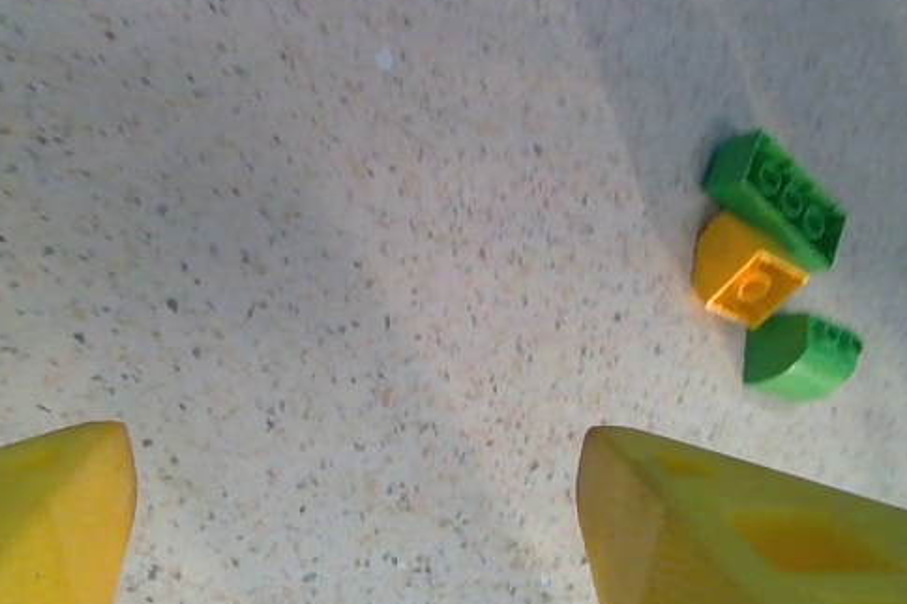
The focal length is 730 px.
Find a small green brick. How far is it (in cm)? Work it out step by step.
Pixel: (754, 179)
Edges: (718, 150), (838, 241)
Size in the image = √((838 - 718)² + (241 - 150)²) = 151 px
Actual size ≈ 6.8 cm
Depth = focal length · actual size / size in the image = 730 · 6.8 / 151 = 32.9 cm
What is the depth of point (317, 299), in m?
0.239
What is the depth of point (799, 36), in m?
0.383
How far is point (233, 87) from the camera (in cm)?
24.1
